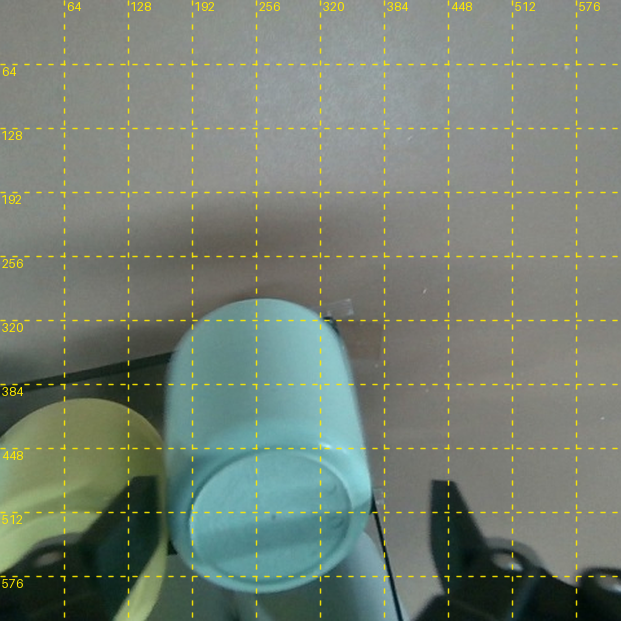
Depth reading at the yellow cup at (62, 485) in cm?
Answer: Maybe 15.2 cm.
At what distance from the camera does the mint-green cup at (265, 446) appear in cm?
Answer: I'd estimate 14.0 cm.
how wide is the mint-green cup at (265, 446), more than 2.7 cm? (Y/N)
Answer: Y
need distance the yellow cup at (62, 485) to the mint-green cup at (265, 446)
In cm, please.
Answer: 6.7 cm
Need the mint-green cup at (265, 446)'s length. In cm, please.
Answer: around 10.3 cm
